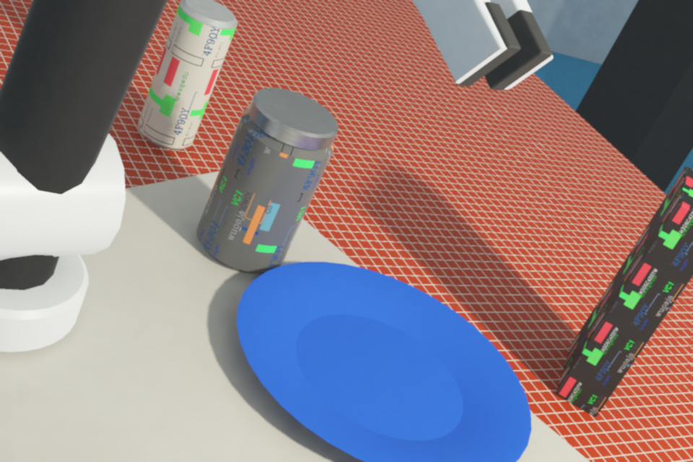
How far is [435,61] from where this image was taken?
150.1 cm

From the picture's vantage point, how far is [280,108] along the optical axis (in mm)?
835

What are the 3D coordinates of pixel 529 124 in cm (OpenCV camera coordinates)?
(24.1, -14.0, 144.2)

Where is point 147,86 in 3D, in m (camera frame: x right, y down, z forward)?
(-0.199, -0.144, 1.093)

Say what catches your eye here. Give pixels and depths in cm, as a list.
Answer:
- plate (381, 367): 84.3 cm
- jar (267, 180): 83.3 cm

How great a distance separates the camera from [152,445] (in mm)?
684

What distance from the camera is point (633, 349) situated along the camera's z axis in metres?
0.882

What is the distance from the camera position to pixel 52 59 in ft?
1.977

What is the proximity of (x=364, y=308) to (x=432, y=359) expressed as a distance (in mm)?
70

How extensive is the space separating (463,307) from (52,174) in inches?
17.55

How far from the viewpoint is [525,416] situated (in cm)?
84.2

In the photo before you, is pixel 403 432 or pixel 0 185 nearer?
pixel 0 185

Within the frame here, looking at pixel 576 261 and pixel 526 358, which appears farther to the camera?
pixel 576 261

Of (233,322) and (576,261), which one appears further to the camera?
(576,261)

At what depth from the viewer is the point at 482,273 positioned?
104.7 cm

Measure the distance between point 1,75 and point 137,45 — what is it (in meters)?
0.434

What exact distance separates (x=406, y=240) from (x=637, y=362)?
0.802 feet

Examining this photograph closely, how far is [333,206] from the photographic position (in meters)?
1.041
